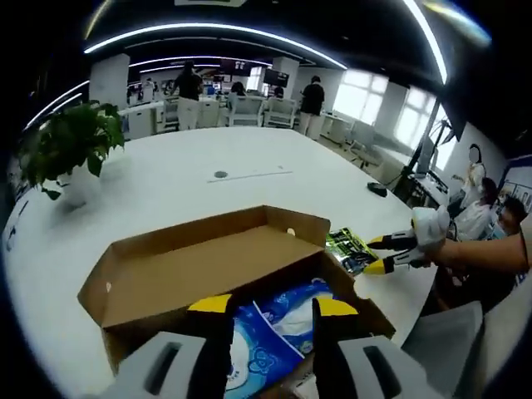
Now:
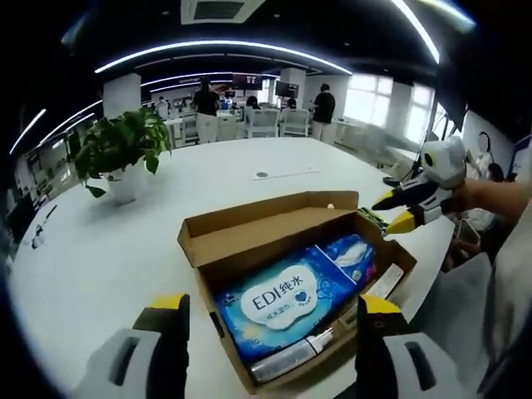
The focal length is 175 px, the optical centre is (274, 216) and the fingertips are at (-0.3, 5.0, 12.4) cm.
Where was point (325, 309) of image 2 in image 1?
[257, 385]
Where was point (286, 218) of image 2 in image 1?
[231, 245]
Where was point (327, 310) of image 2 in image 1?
[259, 387]
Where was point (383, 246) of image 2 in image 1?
[354, 301]
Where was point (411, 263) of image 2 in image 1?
[388, 330]
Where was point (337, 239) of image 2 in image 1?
[289, 289]
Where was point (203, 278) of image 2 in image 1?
[111, 341]
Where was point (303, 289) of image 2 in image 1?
[231, 361]
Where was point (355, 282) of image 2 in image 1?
[302, 355]
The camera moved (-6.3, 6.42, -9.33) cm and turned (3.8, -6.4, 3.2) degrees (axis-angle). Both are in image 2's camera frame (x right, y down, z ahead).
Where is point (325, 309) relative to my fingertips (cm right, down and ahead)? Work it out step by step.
Match in image 1: (257, 385)
Lens distortion: too large to triangulate
Depth ≈ 20.2 cm
Right of the camera ≈ 6.8 cm
Down from the camera ≈ 12.3 cm
Offset = (right, down, depth) − fingertips = (6.8, 12.3, 20.2) − (-0.3, 5.0, 12.4) = (7.1, 7.3, 7.8) cm
Between the fingers? no
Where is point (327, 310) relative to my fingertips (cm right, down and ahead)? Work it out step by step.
Match in image 1: (259, 387)
Lens distortion: too large to triangulate
Depth ≈ 20.2 cm
Right of the camera ≈ 7.0 cm
Down from the camera ≈ 12.5 cm
Offset = (right, down, depth) − fingertips = (7.0, 12.5, 20.2) − (-0.3, 5.0, 12.4) = (7.3, 7.5, 7.8) cm
Between the fingers? no
